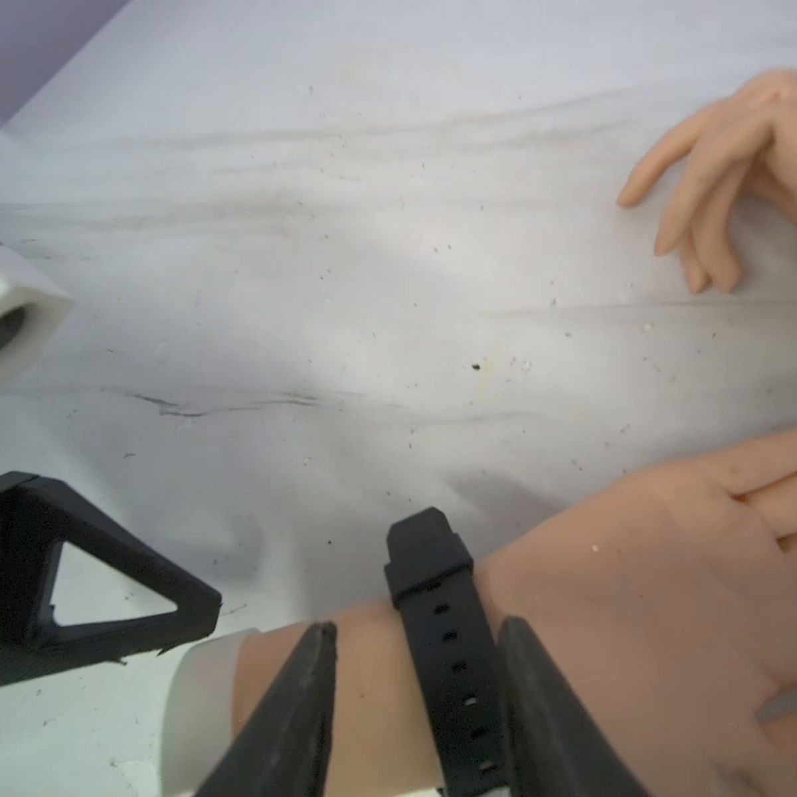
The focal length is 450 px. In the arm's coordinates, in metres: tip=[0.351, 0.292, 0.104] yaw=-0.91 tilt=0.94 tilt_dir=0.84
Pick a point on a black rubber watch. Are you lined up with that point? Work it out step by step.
Black rubber watch: at (448, 623)
Spot straight below the gripper: (433, 641)
Error right in the image ~ 0.004 m
Error up in the image ~ 0.003 m
Image right, in the arm's axes = (cos(yaw), sin(yaw)) = (cos(-0.91), sin(-0.91)) = (0.614, -0.790)
Image up, in the arm's axes = (-sin(yaw), cos(yaw)) = (0.790, 0.614)
Move = error right * image right + error up * image up = 0.004 * (0.614, -0.790) + 0.003 * (0.790, 0.614) = (0.005, -0.001) m
Goal = tip + move = (0.351, 0.292) + (0.005, -0.001) = (0.356, 0.291) m
Length of the move = sqrt(0.005**2 + (-0.001)**2) = 0.005 m
Lined up (within 0.02 m)? 0.005 < 0.02, so yes
